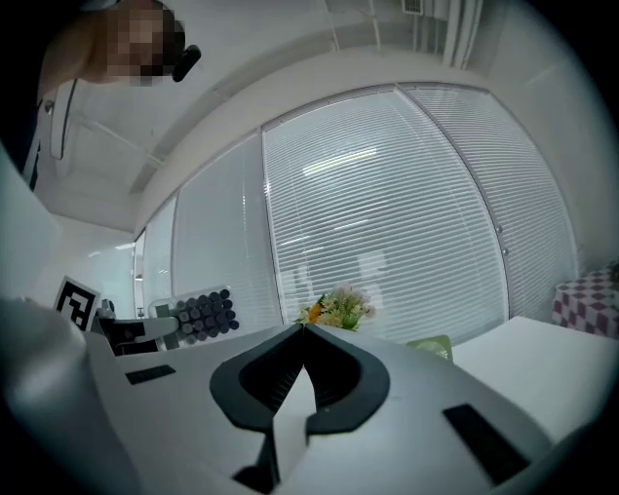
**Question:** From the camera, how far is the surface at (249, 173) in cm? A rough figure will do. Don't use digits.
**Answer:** Eighty-four centimetres.

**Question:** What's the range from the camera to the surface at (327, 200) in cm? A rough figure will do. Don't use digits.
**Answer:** Sixty-five centimetres.

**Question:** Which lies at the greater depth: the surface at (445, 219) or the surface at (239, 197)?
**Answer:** The surface at (239, 197).

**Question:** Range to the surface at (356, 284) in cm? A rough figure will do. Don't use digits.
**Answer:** Fifty-six centimetres.

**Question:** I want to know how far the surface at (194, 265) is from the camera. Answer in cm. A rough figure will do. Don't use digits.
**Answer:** Eighty-seven centimetres.

